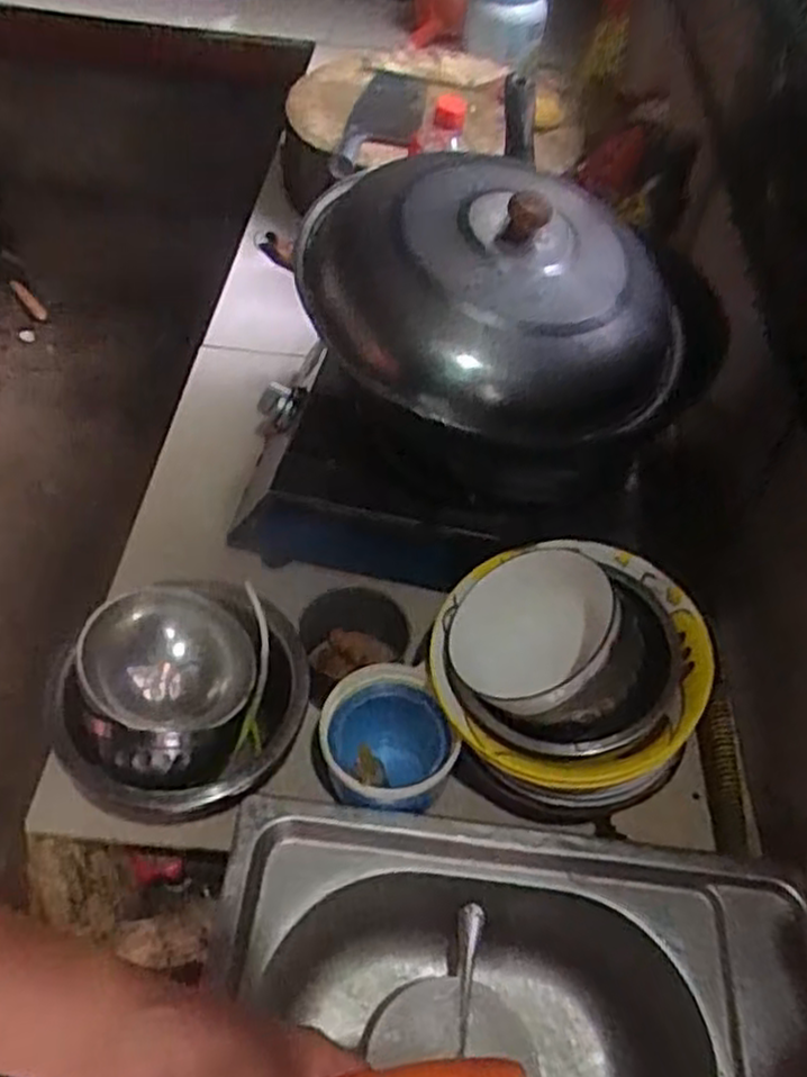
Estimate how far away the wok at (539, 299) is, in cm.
68.1
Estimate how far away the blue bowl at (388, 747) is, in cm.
65.8
